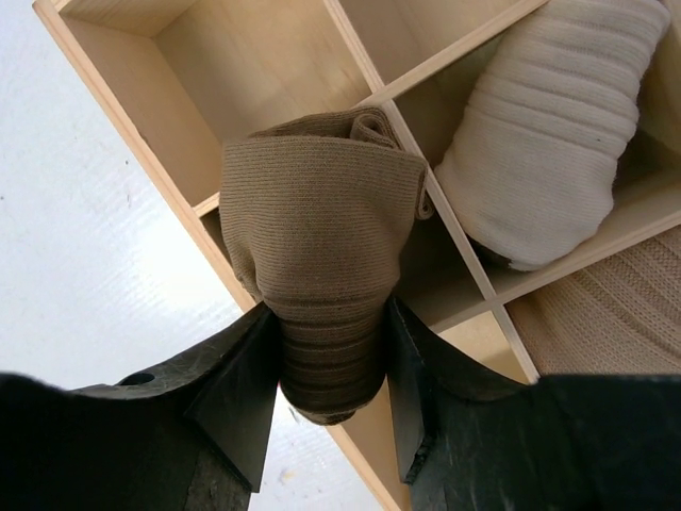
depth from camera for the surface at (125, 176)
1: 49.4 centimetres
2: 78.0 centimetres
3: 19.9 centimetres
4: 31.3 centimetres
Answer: 3
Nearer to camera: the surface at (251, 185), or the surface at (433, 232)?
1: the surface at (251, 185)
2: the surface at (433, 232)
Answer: 1
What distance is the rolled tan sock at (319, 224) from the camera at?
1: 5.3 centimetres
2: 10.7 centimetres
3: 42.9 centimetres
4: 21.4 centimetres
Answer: 2
